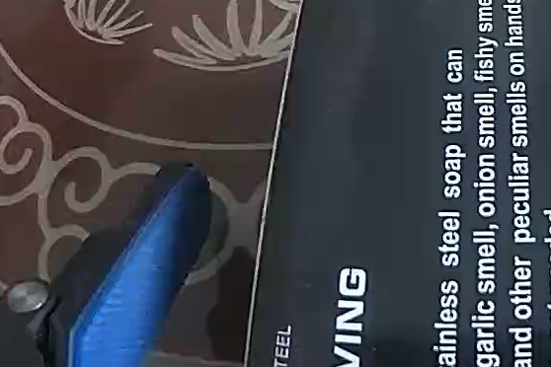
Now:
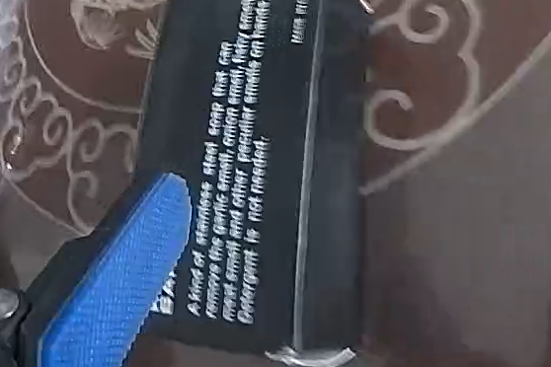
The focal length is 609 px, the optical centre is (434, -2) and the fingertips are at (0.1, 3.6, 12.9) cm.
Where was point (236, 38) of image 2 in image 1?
[476, 45]
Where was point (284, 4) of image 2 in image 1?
out of view
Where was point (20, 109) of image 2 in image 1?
out of view
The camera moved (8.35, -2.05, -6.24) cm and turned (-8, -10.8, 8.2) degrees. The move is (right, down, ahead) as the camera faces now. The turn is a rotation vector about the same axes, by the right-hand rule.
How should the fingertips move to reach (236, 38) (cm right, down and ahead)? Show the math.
Match in image 1: (476, 45)
Lens distortion: small
With the camera's turn undone = (476, 45) rotated by (8, 10.8, -8.2) degrees = (594, -55)
Parallax in x = 594 - 236 = 358 px
Pixels from centre = 594 - 434 = 160 px
Depth = (focal length * move right - pixels from centre * move ahead) / parallax = (609 * 8.35 - 160 * (-6.24)) / 358 = (5085.15 - (-998.4)) / 358 = 6083.55 / 358 = 17.0 cm
Right of the camera ~ -5.7 cm
Down from the camera ~ 1.2 cm
From the fingertips = (right, down, depth) - fingertips = (-5.7, 1.2, 17.0) - (0.1, 3.6, 12.9) = (-5.8, -2.4, 4.1) cm
Is that point where the fingertips would close? no
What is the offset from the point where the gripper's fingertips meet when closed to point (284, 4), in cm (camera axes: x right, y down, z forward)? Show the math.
Match in image 1: out of view, so can't triangulate
Depth ~ 17.3 cm
Right of the camera = (x - centre x) * depth / focal length = (284 - 434) * 17.3 / 609 = -4.3 cm
Down from the camera = (y - centre y) * depth / focal length = (4 - (-2)) * 17.3 / 609 = 0.2 cm
From the fingertips = (right, down, depth) - fingertips = (-4.3, 0.2, 17.3) - (0.1, 3.6, 12.9) = (-4.4, -3.4, 4.4) cm
Is that point where the fingertips would close? no
